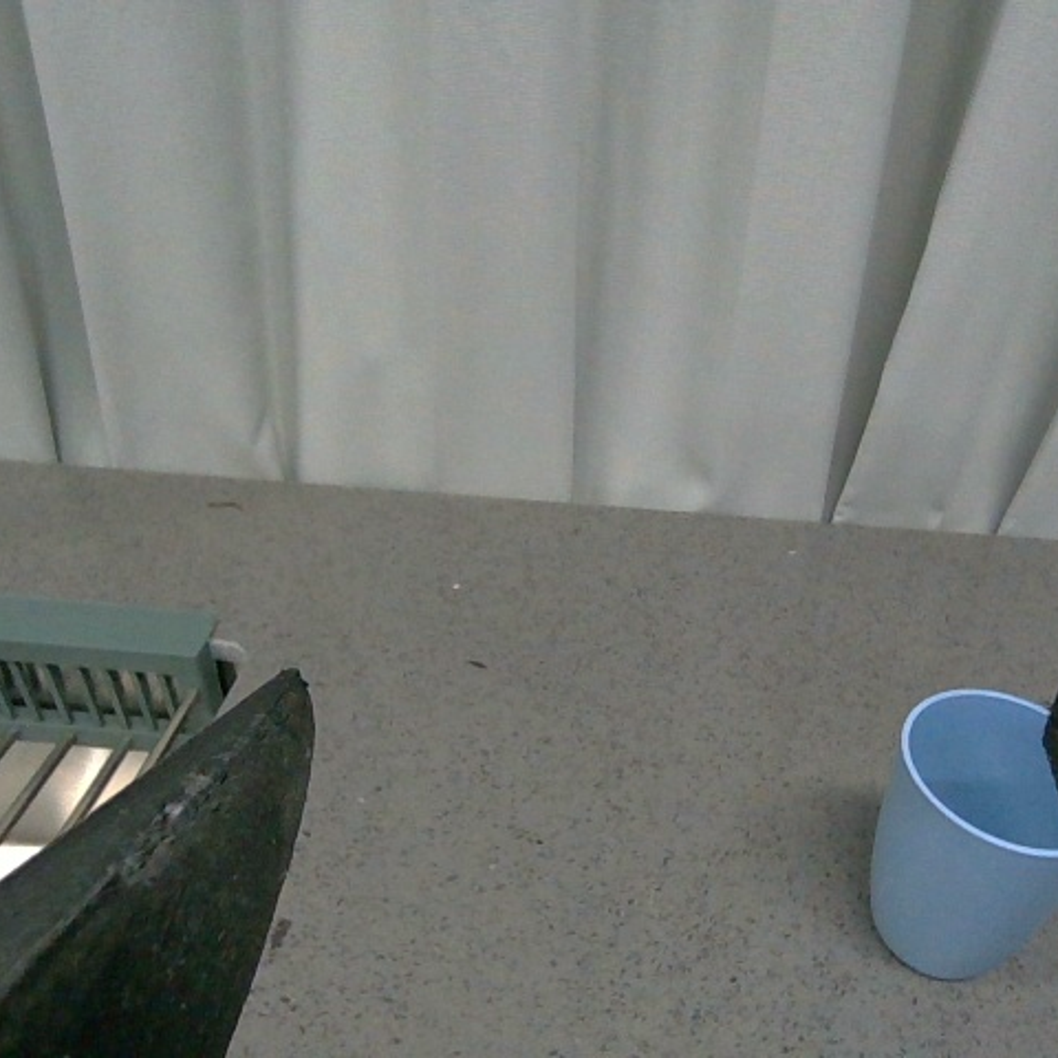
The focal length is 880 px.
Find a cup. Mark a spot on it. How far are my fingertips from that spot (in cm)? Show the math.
Where the fingertips would meet: pixel (681, 702), depth ≈ 10.2 cm
Cup: pixel (977, 860), depth ≈ 30.4 cm
Ahead = object depth − fingertip depth = 30.4 − 10.2 = 20.2 cm
Right of the fingertips ≈ 12.4 cm
Down from the fingertips ≈ 9.3 cm
Straight-line distance = √(ahead² + right² + down²) = √(20.2² + 12.4² + 9.3²) = 25.5 cm
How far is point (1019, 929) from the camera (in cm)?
32.9
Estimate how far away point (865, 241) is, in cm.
53.4
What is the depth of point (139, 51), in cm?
51.4
